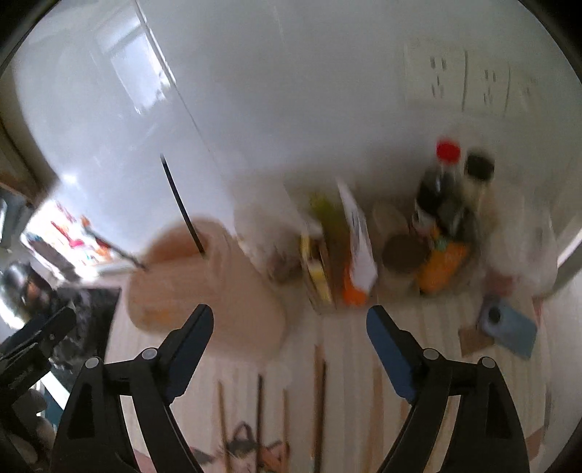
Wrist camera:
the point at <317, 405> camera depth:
0.26 metres
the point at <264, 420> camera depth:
0.25 metres
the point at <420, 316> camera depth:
0.30 metres
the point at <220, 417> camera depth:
0.25 metres
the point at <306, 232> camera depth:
0.24 metres
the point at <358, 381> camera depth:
0.27 metres
